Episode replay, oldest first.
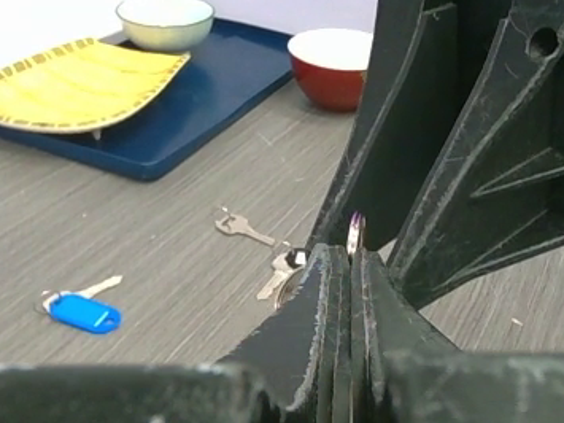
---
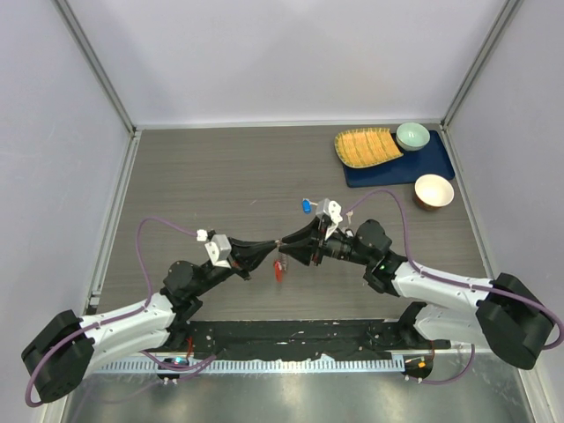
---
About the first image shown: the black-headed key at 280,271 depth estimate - 46.8cm
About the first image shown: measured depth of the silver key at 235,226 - 51.0cm
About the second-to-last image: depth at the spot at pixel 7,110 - 61.4cm
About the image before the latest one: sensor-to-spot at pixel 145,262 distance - 47.4cm
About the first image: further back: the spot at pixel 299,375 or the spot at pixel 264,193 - the spot at pixel 264,193
